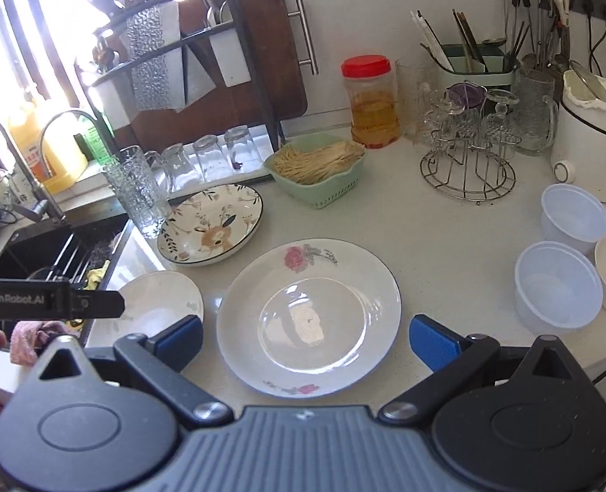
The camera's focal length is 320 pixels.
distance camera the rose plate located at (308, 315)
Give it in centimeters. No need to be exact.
About 36 cm.

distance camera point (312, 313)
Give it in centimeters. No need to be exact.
About 36 cm.

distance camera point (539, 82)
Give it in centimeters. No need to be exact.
About 38 cm.

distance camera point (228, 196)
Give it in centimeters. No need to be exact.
About 55 cm.

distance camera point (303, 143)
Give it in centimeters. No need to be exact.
About 54 cm.

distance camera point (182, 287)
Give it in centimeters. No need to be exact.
About 40 cm.

